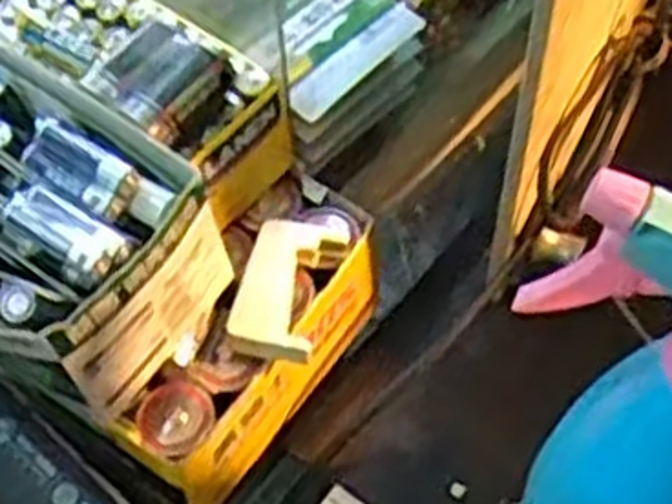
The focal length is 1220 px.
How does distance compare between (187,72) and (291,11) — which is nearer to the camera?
(187,72)

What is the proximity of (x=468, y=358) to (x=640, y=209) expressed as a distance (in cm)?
22.2

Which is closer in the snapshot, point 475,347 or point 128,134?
point 128,134

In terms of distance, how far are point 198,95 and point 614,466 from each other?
213mm

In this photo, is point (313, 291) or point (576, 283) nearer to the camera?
point (576, 283)

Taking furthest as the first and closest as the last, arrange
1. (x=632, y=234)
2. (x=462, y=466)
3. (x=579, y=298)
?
1. (x=462, y=466)
2. (x=579, y=298)
3. (x=632, y=234)

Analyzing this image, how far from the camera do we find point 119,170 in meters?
0.409

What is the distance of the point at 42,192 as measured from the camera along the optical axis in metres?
0.409

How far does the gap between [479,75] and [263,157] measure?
0.176m

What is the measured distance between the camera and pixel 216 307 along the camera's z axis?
485 millimetres

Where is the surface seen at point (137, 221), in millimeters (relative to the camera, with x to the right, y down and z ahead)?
(-68, -10, 415)

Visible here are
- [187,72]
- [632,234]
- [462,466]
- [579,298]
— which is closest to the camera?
[632,234]

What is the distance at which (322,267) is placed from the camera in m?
0.515

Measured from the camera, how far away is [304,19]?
21.92 inches

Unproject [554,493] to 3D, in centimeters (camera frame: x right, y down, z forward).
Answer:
(8.2, 9.1, 47.1)

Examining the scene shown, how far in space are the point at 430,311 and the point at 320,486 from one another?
12.9 centimetres

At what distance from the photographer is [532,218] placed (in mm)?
511

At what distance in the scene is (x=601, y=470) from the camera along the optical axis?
46.7cm

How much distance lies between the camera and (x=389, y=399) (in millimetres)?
548

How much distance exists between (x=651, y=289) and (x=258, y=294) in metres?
0.173

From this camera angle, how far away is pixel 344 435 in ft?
1.766

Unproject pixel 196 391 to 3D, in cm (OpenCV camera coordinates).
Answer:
(-5.5, 5.5, 48.3)

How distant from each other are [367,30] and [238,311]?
150mm
